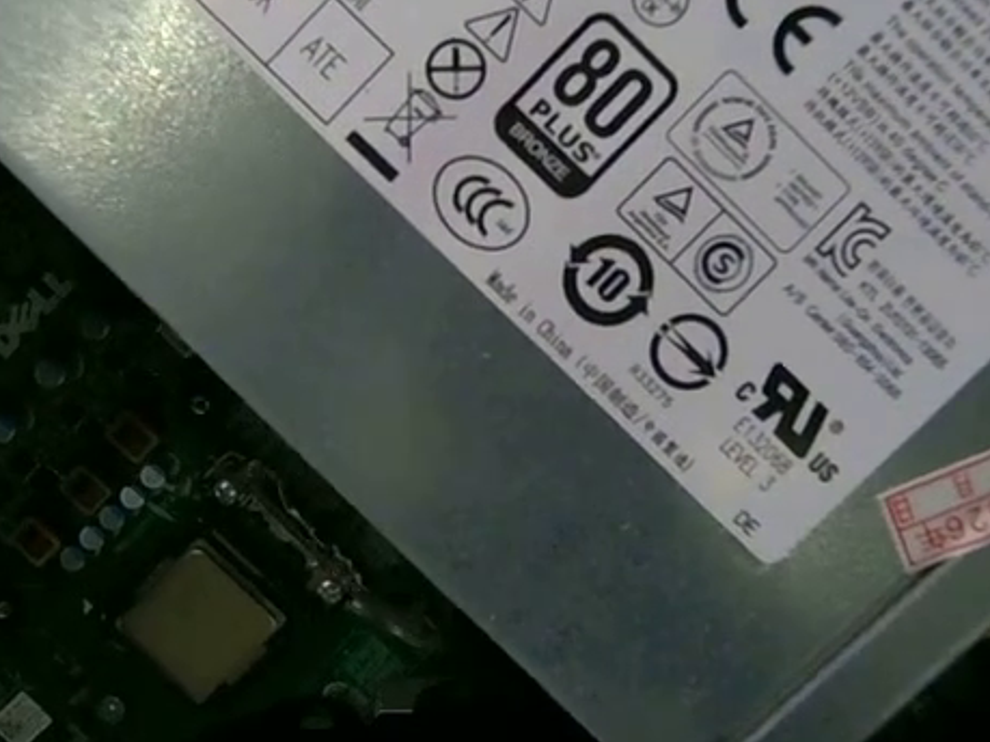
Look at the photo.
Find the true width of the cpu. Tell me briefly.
Width-wise, the cpu comes in at 3.3 cm.

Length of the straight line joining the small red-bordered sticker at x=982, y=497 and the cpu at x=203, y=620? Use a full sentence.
The direct distance between the small red-bordered sticker and the cpu works out to 18.9 cm.

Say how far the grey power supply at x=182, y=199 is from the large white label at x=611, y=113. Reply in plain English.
Straight-line distance, the grey power supply to the large white label: 3.3 cm.

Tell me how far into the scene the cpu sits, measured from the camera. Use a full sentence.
Seen from the camera, the cpu lies at a depth of 21.0 cm.

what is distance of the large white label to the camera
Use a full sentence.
The picture puts the large white label at a depth of 6.3 cm.

